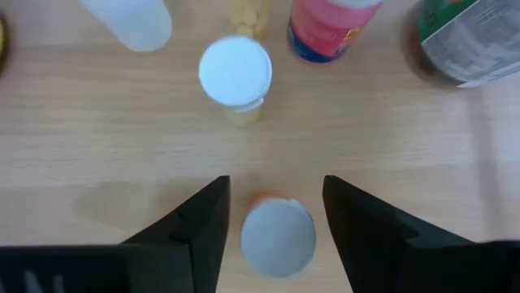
Input: Which way should the green-labelled jar slide to reach the nearer side edge of the photo, left or right?
Output: right
Input: From the camera's view, which way would the green-labelled jar have to be slid to move it toward the gripper, right or left?
Output: left
Input: If the white-capped bottle at (236, 72) had been mistakenly moved to exactly where the pink bottle at (329, 28) is, which way would it need to go back in the image, right or left?
Output: left
Input: Sweeping your gaze from the left side of the picture, which of the pink bottle at (329, 28) or the white-capped bottle at (236, 72) would you notice earlier?
Output: the white-capped bottle
